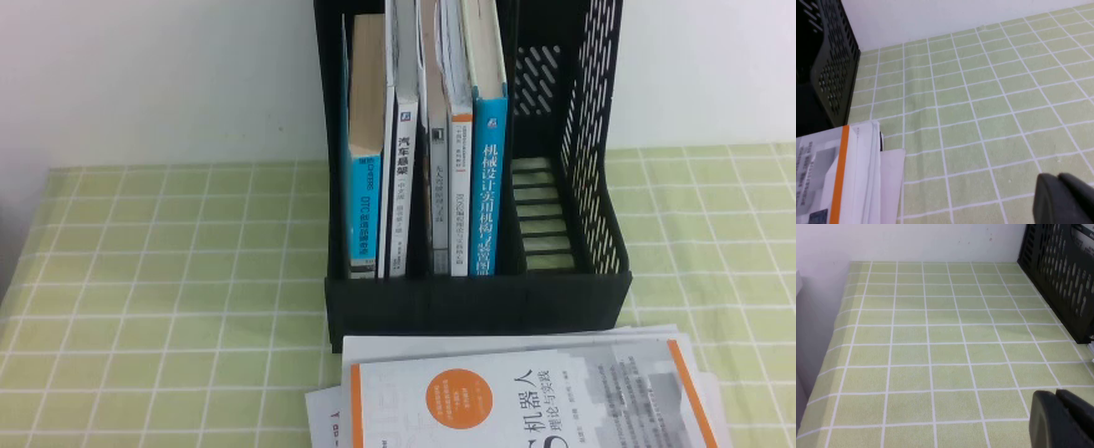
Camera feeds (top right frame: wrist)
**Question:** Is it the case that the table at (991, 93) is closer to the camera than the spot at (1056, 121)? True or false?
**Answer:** False.

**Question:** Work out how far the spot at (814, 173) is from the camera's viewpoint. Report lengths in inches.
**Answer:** 10.6

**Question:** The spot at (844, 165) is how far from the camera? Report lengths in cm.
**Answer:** 25.6

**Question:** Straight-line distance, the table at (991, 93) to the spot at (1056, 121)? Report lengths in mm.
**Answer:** 92

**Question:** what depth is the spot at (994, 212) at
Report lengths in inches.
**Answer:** 10.2

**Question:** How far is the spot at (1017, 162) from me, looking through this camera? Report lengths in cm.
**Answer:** 29.6

